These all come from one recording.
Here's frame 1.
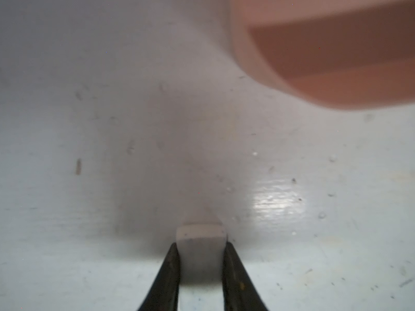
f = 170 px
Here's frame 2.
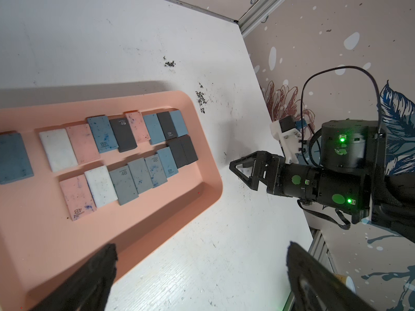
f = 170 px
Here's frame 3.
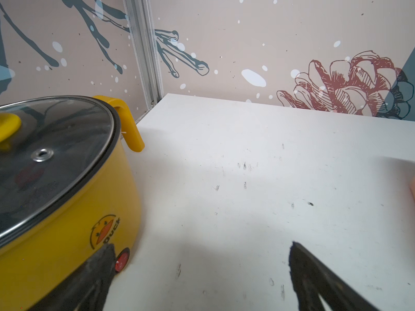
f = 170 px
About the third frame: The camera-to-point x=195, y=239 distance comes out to 19.7 cm.
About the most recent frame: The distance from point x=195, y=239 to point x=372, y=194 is 24.2 cm.
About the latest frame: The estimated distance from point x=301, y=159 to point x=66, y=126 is 31.0 cm.
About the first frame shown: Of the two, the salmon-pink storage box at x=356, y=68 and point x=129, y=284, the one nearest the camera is the salmon-pink storage box at x=356, y=68.
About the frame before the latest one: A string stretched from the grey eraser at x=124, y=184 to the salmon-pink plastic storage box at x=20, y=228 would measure 10.3 cm.
